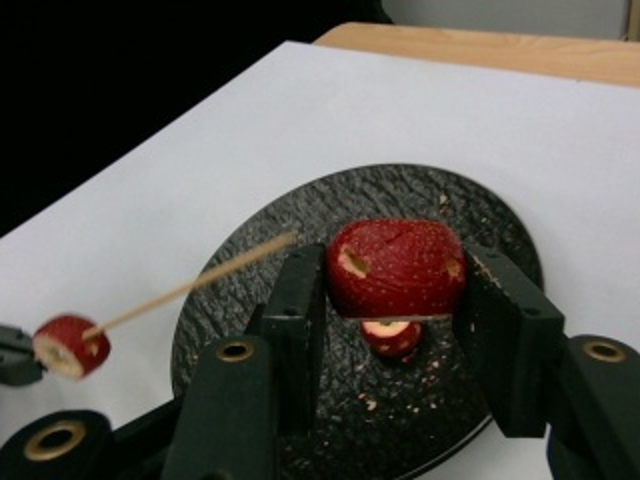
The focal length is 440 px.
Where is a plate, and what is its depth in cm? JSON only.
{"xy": [403, 413], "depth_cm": 19.3}
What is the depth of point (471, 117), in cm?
34.8
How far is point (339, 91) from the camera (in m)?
0.46
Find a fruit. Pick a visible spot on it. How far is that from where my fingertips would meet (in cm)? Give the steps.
Where the fingertips would meet: pixel (387, 265), depth ≈ 11.2 cm
Fruit: pixel (69, 355), depth ≈ 18.2 cm
Forward = object depth - fingertip depth = 18.2 - 11.2 = 7.0 cm
Right of the fingertips ≈ -12.9 cm
Down from the fingertips ≈ 4.2 cm
Distance = √(forward² + right² + down²) = √(7.0² + (-12.9)² + 4.2²) = 15.3 cm
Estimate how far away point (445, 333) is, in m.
0.22
